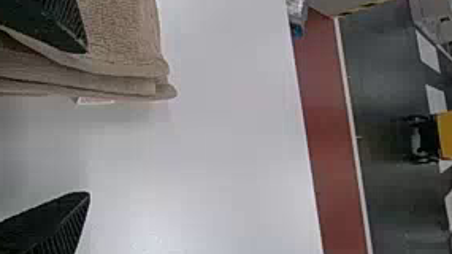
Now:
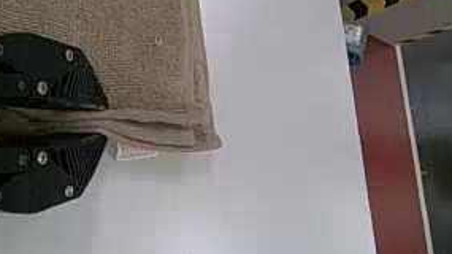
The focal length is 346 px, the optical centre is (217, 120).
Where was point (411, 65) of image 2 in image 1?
[348, 37]
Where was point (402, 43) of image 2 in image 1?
[339, 16]
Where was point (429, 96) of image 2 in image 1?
[363, 66]
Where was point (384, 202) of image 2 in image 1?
[324, 165]
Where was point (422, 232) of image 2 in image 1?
[357, 190]
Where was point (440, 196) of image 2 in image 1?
[372, 157]
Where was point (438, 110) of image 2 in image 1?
[371, 79]
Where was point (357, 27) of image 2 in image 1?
out of view
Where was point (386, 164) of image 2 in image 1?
[325, 130]
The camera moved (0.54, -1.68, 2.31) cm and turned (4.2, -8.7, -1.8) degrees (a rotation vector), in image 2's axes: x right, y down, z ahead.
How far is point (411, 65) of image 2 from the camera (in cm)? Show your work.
In image 1: (348, 37)
Lens distortion: small
With the camera's turn undone = (348, 37) rotated by (-4.2, 8.7, 1.8) degrees = (412, 64)
Disparity in x = 412 - 411 = 1 px, too small to triangulate
Estimated depth ≈ 282.8 cm
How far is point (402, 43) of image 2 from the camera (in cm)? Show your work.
In image 1: (339, 16)
Lens distortion: small
With the camera's turn undone = (339, 16) rotated by (-4.2, 8.7, 1.8) degrees = (402, 42)
Disparity in y = 42 - 43 = -1 px, too small to triangulate
Estimated depth ≈ 267.0 cm
